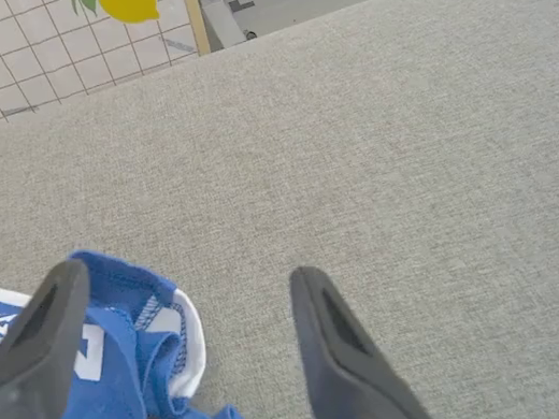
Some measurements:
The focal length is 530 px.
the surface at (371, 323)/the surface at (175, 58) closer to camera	The surface at (371, 323)
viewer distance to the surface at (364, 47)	31cm
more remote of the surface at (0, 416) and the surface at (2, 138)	The surface at (2, 138)
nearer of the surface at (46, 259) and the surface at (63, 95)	The surface at (46, 259)
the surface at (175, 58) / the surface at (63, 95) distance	19cm
